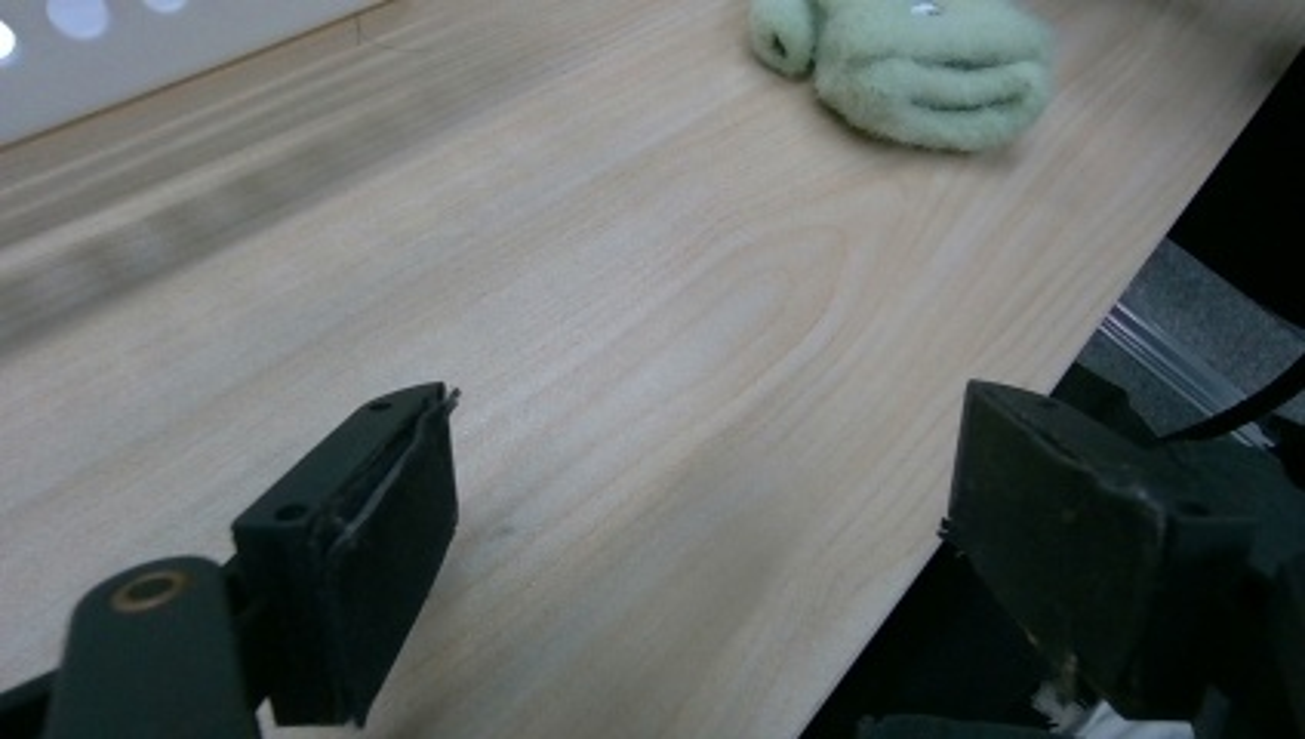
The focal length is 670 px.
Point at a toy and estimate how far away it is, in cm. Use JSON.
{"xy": [931, 66], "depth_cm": 17.6}
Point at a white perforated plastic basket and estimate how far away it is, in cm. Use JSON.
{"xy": [93, 53], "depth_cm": 12.6}
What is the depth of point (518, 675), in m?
0.104
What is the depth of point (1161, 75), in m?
0.238
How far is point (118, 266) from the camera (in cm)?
12.1
